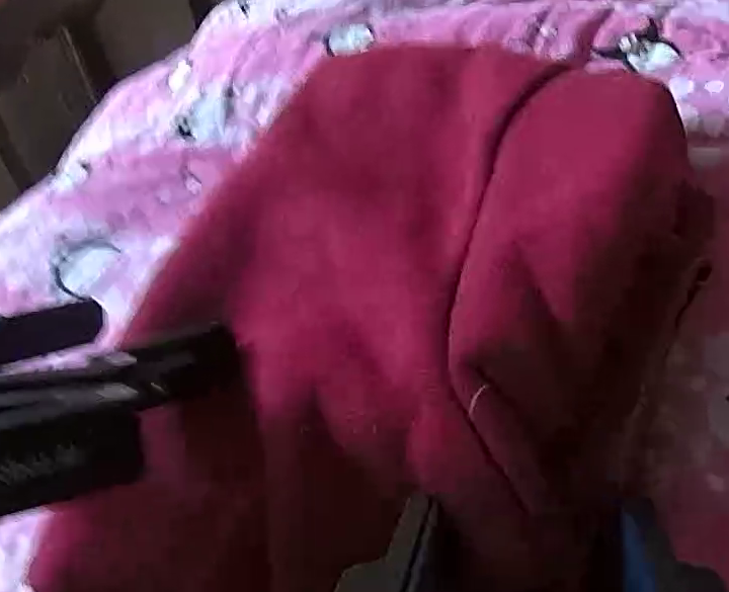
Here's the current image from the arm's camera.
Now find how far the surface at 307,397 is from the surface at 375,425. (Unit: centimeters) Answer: 2.2
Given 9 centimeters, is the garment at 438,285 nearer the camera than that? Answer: No
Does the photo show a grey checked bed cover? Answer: No
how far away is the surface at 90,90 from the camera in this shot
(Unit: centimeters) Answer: 235.8
